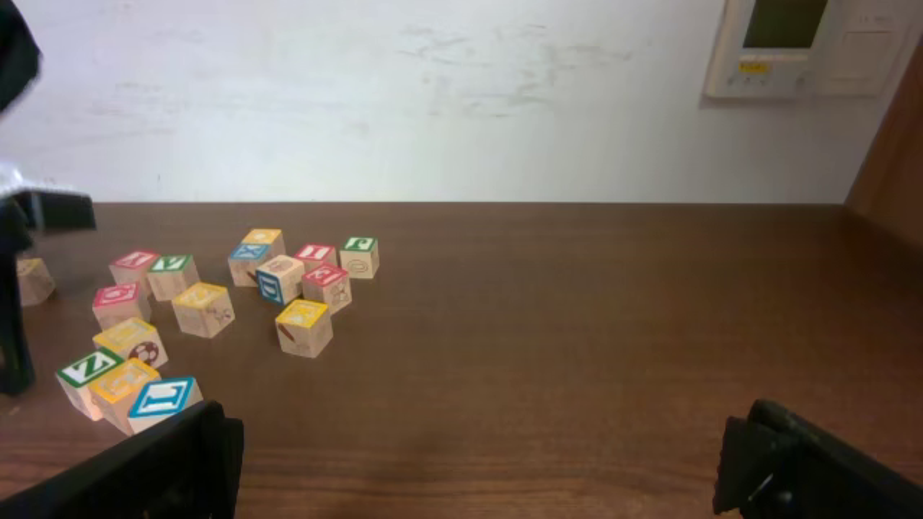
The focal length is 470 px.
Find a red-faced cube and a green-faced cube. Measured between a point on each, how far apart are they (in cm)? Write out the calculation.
Red-faced cube: pixel (120, 303), depth: about 36.6 cm
Green-faced cube: pixel (75, 376), depth: about 29.6 cm
Offset in the image plane: about 4.6 cm
Depth offset = 36.6 - 29.6 = 7.0 cm
Distance = sqrt(offset in the image plane^2 + depth offset^2) = sqrt(4.6^2 + 7.0^2) = 8.4 cm
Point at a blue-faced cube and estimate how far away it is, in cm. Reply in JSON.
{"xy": [168, 395], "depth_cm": 28.3}
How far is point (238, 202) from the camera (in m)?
0.619
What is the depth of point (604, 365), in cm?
35.6
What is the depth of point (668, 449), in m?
0.291
